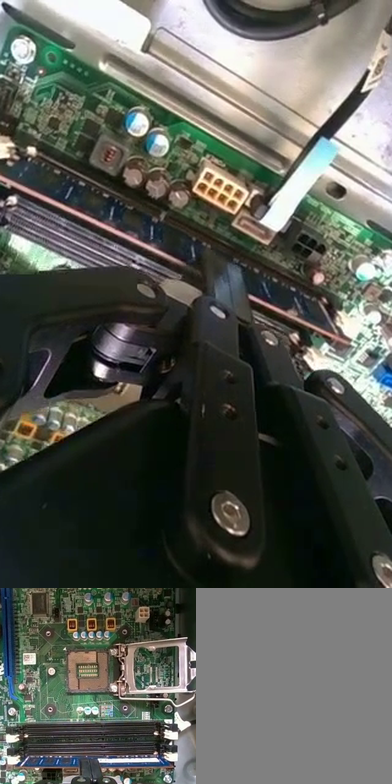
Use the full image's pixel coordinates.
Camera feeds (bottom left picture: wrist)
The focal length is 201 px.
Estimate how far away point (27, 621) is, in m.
0.197
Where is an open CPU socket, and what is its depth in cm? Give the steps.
Pixel: (88, 670)
Opposite edges: (87, 651), (87, 692)
Span in the image = 692 - 651 = 41 px
Real span ≈ 4.0 cm
Distance = focal length × real span / span in the image = 201 × 4.0 / 41 = 19.6 cm
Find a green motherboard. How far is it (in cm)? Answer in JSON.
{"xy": [39, 701], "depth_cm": 20.2}
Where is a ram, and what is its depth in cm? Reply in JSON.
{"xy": [57, 761], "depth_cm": 19.0}
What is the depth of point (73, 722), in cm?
19.8
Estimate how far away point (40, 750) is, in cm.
19.9
